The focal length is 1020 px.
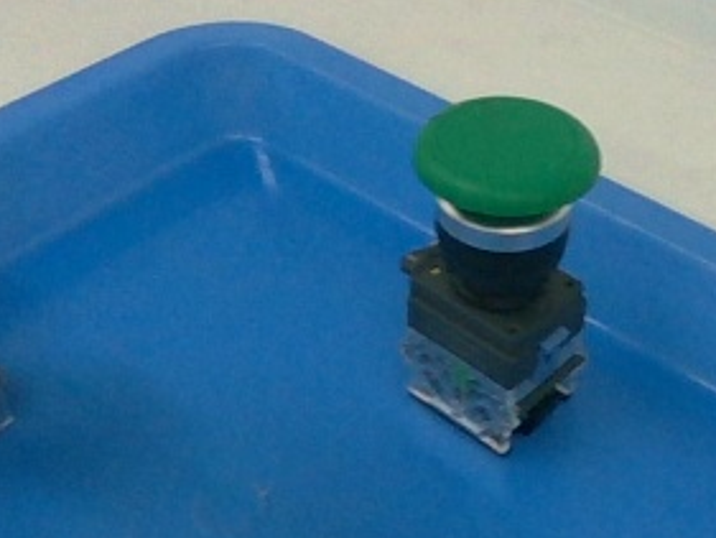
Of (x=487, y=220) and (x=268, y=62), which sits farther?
(x=268, y=62)

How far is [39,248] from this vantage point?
12.24 inches

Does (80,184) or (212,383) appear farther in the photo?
(80,184)

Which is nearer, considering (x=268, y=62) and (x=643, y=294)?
(x=643, y=294)

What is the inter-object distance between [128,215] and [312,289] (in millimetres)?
66

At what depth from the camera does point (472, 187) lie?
0.666 ft

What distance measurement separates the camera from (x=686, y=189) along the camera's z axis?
33.1cm

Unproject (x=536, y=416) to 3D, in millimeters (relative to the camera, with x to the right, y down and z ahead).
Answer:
(43, 36, 244)

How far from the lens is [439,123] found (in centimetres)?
21.7

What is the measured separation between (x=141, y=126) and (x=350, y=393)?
4.67 inches

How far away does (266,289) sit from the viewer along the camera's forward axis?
0.965 ft

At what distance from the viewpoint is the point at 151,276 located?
0.986 feet

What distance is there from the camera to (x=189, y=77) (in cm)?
33.7

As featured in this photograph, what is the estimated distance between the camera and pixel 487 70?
0.391 meters

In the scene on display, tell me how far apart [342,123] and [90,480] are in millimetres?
135

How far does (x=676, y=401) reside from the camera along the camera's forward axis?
0.253 meters

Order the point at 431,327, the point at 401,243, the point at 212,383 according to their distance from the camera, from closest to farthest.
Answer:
1. the point at 431,327
2. the point at 212,383
3. the point at 401,243

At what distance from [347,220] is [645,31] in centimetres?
17.6

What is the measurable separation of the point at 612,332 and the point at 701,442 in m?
0.042

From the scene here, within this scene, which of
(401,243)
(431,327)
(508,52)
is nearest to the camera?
(431,327)

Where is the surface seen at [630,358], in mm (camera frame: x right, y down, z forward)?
(73, 23, 266)

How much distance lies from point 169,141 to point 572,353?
15.8 centimetres

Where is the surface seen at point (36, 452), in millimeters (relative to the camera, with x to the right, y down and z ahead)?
(-77, 45, 251)
